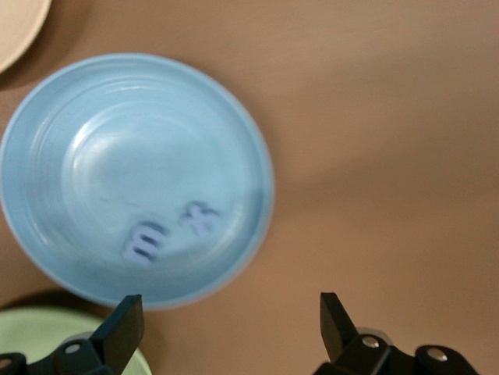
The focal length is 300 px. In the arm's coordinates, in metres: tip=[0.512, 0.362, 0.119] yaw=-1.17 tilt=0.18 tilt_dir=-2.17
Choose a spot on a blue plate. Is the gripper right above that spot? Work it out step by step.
Blue plate: at (137, 183)
Where the gripper would land: (225, 228)
Gap right in the picture ≈ -0.071 m
Gap up in the picture ≈ 0.041 m
Picture right, in the arm's axes = (cos(yaw), sin(yaw)) = (cos(-1.17), sin(-1.17)) = (0.390, -0.921)
Picture up, in the arm's axes = (-sin(yaw), cos(yaw)) = (0.921, 0.390)
Move = gap right × picture right + gap up × picture up = -0.071 × (0.390, -0.921) + 0.041 × (0.921, 0.390) = (0.010, 0.081) m
New position = tip + move = (0.512, 0.362) + (0.010, 0.081) = (0.522, 0.443) m
Distance to move = √(0.010² + 0.081²) = 0.082 m
Lined up (within 0.02 m)? 0.082 ≥ 0.02, so no
